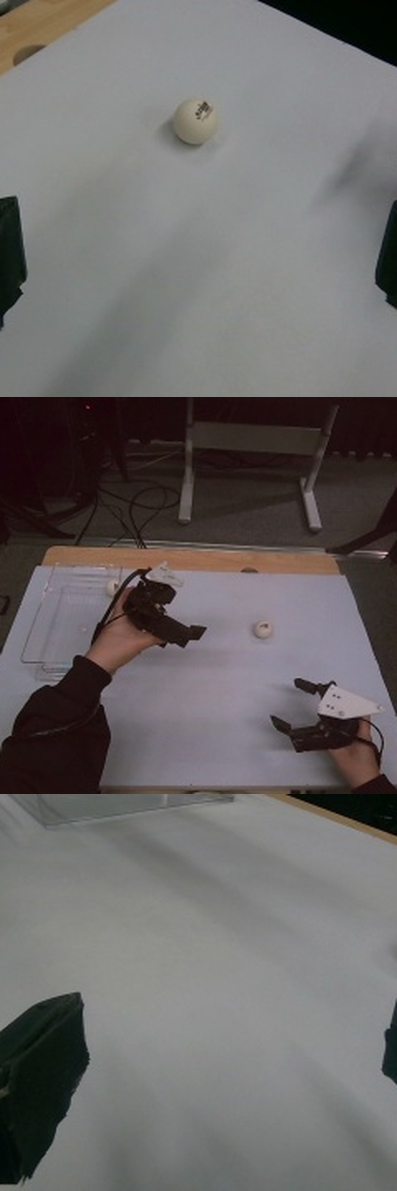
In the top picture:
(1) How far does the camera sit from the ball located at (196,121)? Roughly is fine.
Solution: roughly 0.30 m
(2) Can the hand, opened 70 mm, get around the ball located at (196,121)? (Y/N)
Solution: Y
